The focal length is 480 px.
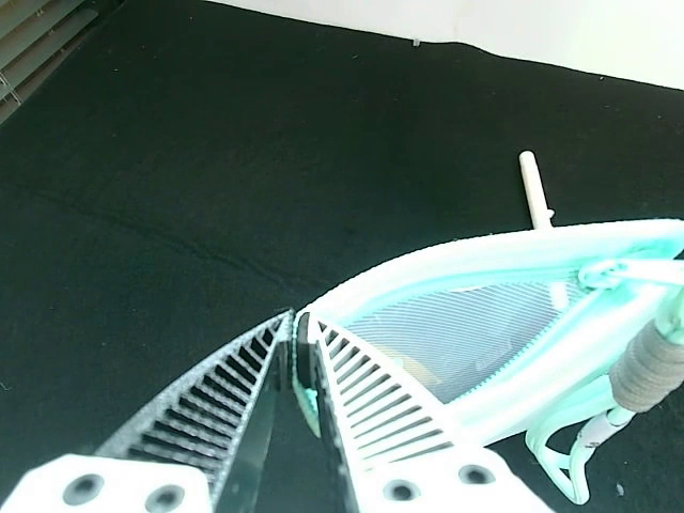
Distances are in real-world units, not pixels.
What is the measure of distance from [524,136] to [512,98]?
4.5 cm

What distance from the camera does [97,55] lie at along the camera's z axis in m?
0.517

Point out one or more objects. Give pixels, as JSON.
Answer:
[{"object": "mint mesh pouch", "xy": [481, 322]}]

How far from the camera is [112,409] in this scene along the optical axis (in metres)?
0.362

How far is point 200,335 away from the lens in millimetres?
386

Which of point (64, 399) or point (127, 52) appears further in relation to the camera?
point (127, 52)

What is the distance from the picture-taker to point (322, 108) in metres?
0.484

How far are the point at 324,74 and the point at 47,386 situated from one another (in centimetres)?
37.8

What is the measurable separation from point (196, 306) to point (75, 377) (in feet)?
0.336

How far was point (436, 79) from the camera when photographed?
0.492 m

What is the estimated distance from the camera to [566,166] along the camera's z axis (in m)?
0.447

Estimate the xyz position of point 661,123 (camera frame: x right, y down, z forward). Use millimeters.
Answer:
(316, -121, 465)

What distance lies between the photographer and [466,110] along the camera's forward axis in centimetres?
47.8

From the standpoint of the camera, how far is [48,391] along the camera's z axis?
369 mm

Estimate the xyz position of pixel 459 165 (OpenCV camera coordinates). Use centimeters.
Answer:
(12.0, -7.9, 45.3)

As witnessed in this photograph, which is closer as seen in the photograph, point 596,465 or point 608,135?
point 596,465

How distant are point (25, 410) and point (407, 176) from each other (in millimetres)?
364
